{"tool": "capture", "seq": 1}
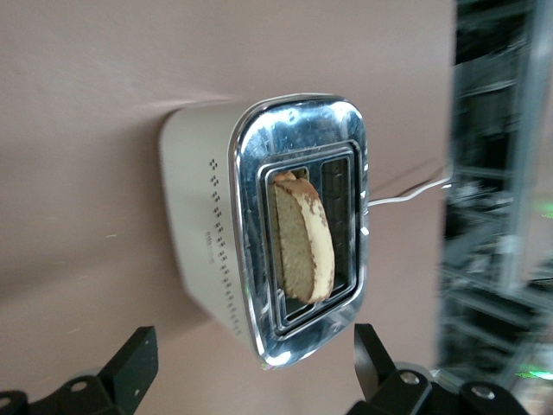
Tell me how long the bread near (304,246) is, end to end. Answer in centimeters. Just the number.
10.0
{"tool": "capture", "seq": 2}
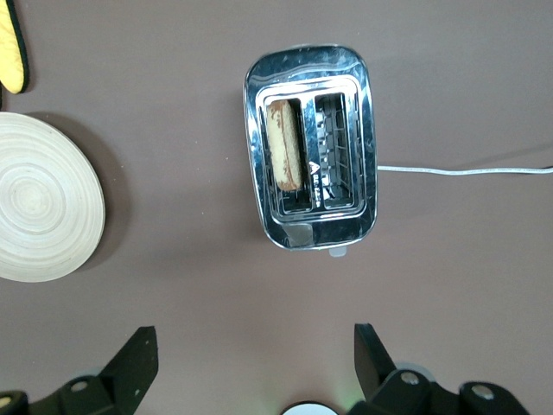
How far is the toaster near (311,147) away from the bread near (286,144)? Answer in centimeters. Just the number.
3.1
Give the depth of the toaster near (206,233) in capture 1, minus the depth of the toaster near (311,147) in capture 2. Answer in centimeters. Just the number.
-10.2
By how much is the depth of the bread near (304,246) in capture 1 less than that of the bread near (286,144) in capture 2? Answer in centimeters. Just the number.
15.8
